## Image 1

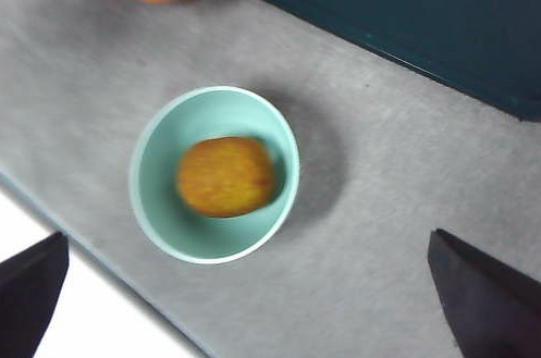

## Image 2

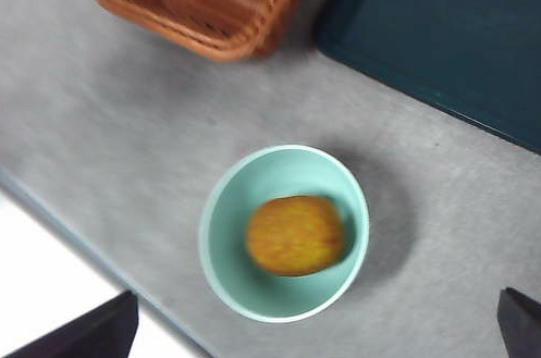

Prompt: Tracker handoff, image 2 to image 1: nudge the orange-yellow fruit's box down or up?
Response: Up.

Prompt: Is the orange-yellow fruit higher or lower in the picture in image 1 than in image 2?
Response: Higher.

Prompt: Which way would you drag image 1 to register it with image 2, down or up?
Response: Down.

